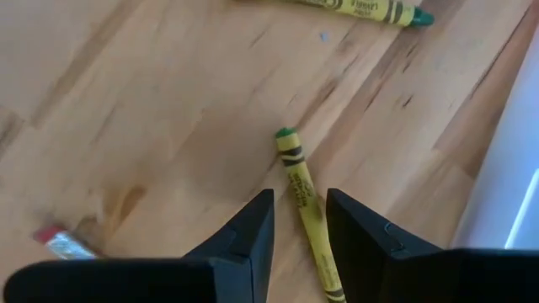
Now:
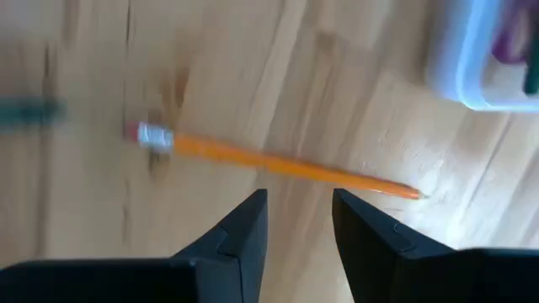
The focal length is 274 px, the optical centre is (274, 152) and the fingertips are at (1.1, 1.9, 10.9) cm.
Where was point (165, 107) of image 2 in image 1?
[105, 218]
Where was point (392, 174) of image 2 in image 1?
out of view
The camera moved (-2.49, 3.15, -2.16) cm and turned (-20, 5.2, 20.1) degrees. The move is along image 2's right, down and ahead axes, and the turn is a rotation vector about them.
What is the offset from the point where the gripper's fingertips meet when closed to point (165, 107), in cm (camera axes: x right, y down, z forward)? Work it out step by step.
Same point in image 1: (105, 218)
Lens distortion: small
With the camera's turn undone = (105, 218) rotated by (20, -5.2, -20.1) degrees = (97, 182)
Shift in y = 182 - 107 = 75 px
Pixels from centre = 182 - 152 = 30 px
Depth = (focal length × move down - pixels from centre × move ahead) / shift = (274 × 3.15 - 30 × (-2.16)) / 75 = (863.1 - (-64.8)) / 75 = 927.9 / 75 = 12.4 cm
Right of the camera = (x - centre x) × depth / focal length = (165 - 274) × 12.4 / 274 = -4.9 cm
Down from the camera = (y - centre y) × depth / focal length = (107 - 152) × 12.4 / 274 = -2.0 cm
Offset = (right, down, depth) - fingertips = (-4.9, -2.0, 12.4) - (1.1, 1.9, 10.9) = (-6.0, -3.9, 1.5) cm
Between the fingers? no
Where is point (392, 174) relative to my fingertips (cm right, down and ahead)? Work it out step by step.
Same point in image 1: out of view, so can't triangulate
Depth ≈ 17.8 cm
Right of the camera = (x - centre x) × depth / focal length = (392 - 274) × 17.8 / 274 = 7.7 cm
Down from the camera = (y - centre y) × depth / focal length = (174 - 152) × 17.8 / 274 = 1.4 cm
Offset = (right, down, depth) - fingertips = (7.7, 1.4, 17.8) - (1.1, 1.9, 10.9) = (6.6, -0.5, 6.9) cm
Between the fingers? no
